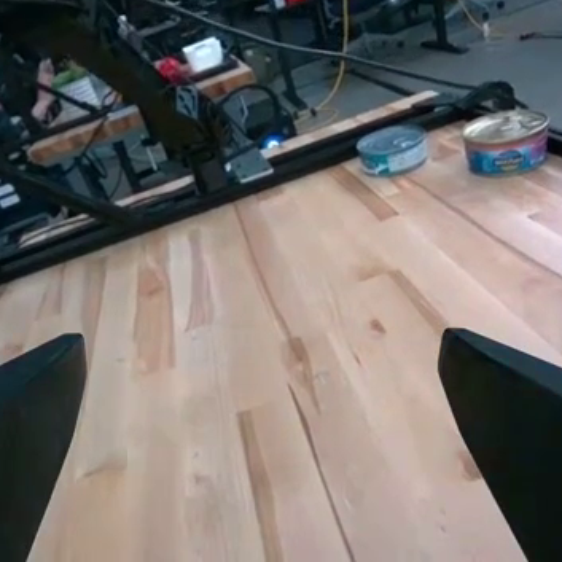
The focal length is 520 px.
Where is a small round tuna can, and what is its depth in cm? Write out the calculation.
Location: (394, 147)
Edge pixels: (360, 159), (426, 142)
Size in pixels = √((426 - 360)² + (159 - 142)²) = 68 px
True size ≈ 8.1 cm
Depth = focal length × true size / size in pixels = 520 × 8.1 / 68 = 61.9 cm
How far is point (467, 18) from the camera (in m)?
4.875
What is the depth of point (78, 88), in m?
1.891
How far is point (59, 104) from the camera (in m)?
1.948
